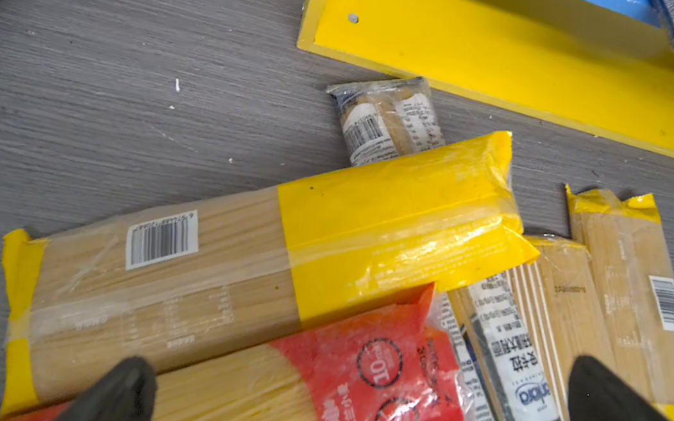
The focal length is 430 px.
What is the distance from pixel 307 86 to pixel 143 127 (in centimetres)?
12.5

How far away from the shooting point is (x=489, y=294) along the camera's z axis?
0.870ft

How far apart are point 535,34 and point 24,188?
44.8 cm

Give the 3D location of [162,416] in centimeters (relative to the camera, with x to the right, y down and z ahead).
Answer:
(-7.8, 8.4, 21.3)

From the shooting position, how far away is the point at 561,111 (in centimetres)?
39.4

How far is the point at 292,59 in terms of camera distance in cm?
34.5

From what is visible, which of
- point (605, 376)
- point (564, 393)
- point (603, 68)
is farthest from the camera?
point (603, 68)

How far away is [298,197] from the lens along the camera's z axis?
0.25m

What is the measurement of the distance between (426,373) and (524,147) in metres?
0.25

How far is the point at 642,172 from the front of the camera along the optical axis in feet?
1.36

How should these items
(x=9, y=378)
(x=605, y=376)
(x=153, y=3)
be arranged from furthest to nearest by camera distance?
(x=153, y=3)
(x=9, y=378)
(x=605, y=376)

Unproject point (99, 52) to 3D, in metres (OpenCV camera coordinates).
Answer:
(-0.171, -0.108, 0.304)

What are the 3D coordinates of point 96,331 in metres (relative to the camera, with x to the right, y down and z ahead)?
(-0.121, 0.055, 0.234)

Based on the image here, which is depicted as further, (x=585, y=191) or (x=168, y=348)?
(x=585, y=191)

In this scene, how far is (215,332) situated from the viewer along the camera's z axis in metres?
0.24

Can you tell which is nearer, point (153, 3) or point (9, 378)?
point (9, 378)

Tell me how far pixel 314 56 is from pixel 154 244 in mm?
193

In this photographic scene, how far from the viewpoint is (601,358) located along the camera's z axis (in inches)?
12.37

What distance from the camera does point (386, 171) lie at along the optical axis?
0.846ft

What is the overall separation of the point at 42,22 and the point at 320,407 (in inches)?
11.93

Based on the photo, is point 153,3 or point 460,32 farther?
point 460,32

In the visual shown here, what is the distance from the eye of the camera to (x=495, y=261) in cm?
25.5

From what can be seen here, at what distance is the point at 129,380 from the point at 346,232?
0.16 meters
